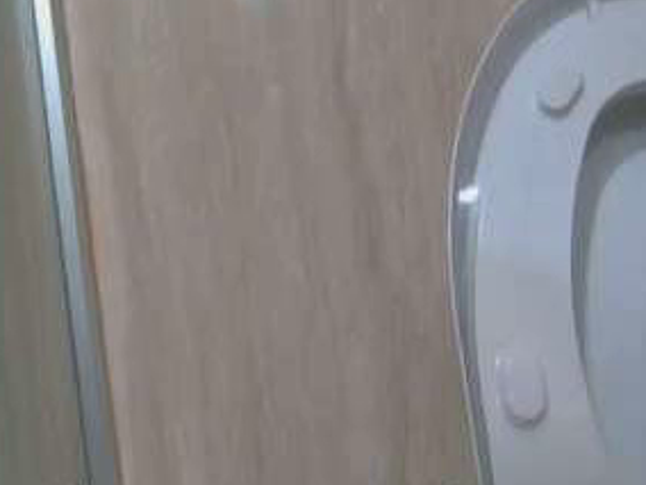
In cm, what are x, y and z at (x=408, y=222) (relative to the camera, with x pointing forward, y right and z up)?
(93.2, 9.8, 1.8)

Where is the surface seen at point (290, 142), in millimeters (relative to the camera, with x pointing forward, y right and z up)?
(939, -48, 94)

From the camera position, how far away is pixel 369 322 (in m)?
0.916

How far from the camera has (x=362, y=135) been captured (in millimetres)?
942

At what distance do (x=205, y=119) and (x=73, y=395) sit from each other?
12.11 inches

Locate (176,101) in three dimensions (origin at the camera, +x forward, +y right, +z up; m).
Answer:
(0.942, -0.194, 0.136)

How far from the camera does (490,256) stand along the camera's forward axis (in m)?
0.652

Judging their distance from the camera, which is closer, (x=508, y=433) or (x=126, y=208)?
(x=508, y=433)

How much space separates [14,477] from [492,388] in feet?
1.496

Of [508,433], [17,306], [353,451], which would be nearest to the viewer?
[508,433]

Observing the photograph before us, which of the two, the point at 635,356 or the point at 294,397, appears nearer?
the point at 635,356

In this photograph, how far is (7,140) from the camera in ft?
2.679

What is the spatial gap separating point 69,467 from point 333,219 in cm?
38.9

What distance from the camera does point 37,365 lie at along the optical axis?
789 millimetres

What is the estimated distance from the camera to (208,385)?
90.3 cm

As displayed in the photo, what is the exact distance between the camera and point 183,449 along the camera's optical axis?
89.4 centimetres

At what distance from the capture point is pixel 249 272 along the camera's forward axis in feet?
3.019

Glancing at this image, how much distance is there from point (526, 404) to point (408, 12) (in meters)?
0.494

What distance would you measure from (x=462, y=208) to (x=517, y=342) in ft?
0.362

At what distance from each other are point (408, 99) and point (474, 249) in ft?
1.061

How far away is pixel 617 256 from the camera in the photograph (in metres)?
0.682

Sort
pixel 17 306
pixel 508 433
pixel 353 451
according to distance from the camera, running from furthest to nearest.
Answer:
pixel 353 451, pixel 17 306, pixel 508 433

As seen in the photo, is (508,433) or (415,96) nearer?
(508,433)
